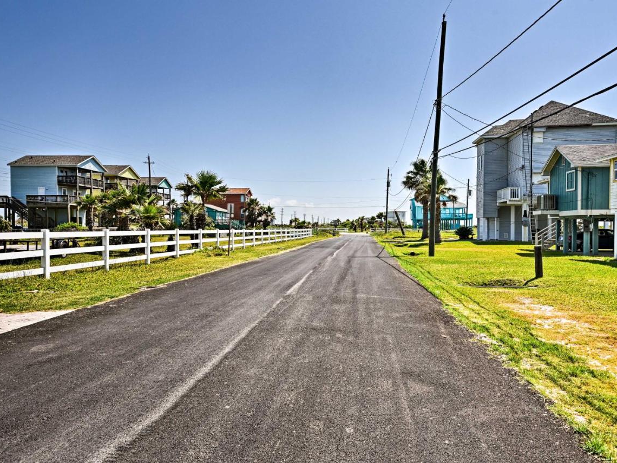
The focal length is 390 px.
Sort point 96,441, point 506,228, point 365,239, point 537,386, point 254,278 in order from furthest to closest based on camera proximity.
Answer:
point 365,239 → point 506,228 → point 254,278 → point 537,386 → point 96,441

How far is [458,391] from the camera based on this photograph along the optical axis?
374cm

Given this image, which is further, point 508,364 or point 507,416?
point 508,364

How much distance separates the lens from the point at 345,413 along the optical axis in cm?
325

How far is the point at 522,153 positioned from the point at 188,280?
3583 centimetres

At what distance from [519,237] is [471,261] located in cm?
2422

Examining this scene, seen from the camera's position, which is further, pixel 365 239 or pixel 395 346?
pixel 365 239

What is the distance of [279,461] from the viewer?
8.53 ft

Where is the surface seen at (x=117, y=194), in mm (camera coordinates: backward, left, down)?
(-19654, 9632, -1851)

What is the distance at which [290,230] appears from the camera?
4410cm

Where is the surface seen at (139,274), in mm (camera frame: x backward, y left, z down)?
(-12485, 5429, 1379)

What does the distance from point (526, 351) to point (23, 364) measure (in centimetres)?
608

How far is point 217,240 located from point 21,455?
20995 mm

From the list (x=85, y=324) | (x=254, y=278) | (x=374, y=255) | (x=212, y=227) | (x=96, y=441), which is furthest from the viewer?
(x=212, y=227)

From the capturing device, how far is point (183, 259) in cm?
1746

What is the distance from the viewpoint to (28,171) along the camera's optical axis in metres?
48.0

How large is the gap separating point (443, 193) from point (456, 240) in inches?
237

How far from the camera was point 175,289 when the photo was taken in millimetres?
9788

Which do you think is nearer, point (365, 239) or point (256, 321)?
point (256, 321)

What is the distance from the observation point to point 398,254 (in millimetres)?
23354

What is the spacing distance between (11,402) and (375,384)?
10.9 ft

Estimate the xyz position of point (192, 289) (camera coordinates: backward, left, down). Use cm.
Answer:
(-977, 292, 146)

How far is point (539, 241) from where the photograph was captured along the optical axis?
25.5 meters
